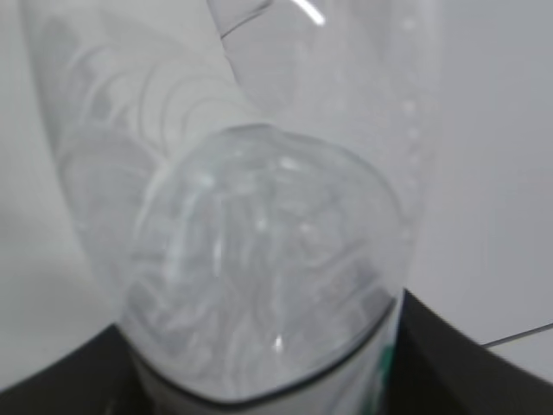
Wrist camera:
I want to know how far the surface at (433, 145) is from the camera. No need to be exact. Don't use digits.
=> Three hundred seventy-four millimetres.
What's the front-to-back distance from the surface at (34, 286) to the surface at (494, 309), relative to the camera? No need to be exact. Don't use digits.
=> One hundred sixty-eight millimetres.
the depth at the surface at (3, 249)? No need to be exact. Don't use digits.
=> One hundred seventy-five millimetres.
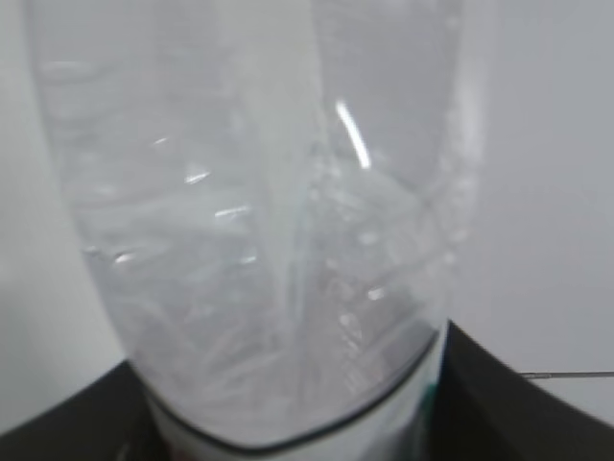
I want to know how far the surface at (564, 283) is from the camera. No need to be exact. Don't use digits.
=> Three hundred forty-four millimetres.
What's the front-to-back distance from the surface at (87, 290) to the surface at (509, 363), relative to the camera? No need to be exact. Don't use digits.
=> Ninety-seven millimetres.
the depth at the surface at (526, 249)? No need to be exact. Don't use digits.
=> Three hundred fifty-two millimetres.
